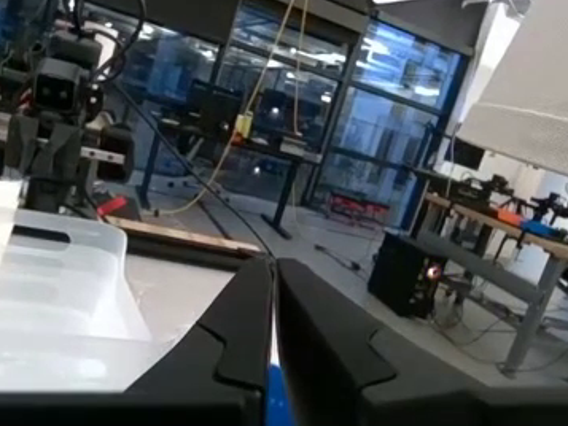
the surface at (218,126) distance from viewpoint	4314 millimetres
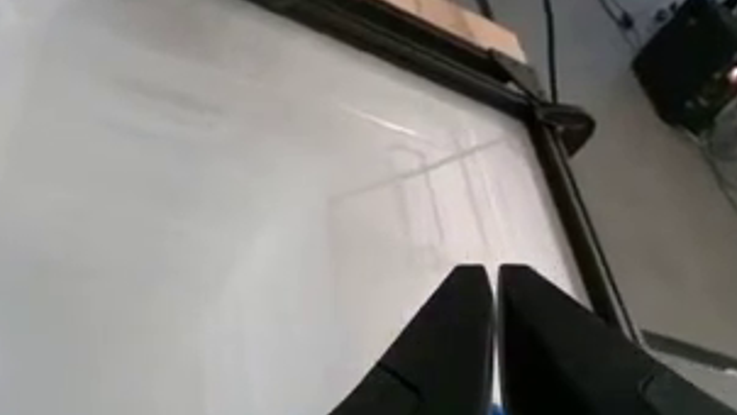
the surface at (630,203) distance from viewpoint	2631 millimetres
